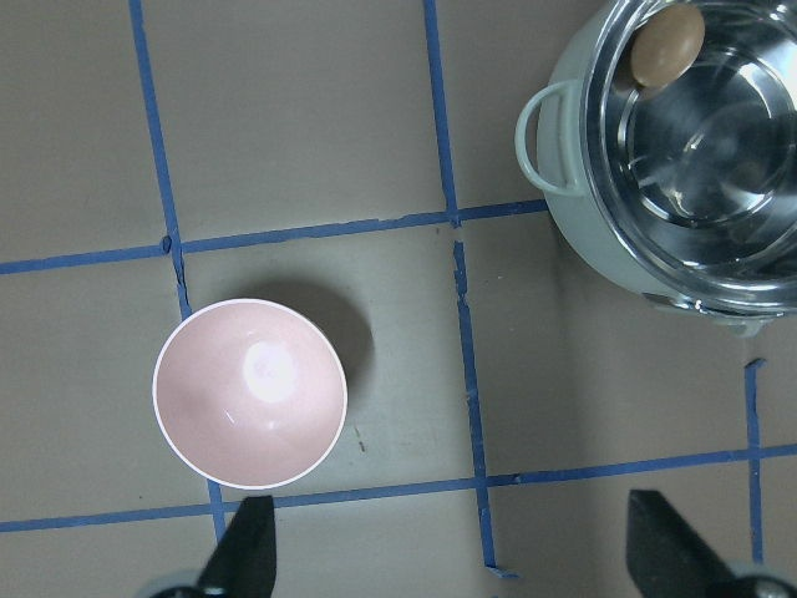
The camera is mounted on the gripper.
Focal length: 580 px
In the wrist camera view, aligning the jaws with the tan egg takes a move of 16.6 cm to the right and 20.5 cm up.
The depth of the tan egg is 39.1 cm.
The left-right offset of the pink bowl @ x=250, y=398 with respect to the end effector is 14.7 cm to the left.
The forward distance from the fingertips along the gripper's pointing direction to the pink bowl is 33.8 cm.
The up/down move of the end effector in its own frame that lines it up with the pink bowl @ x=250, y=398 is 6.6 cm down.
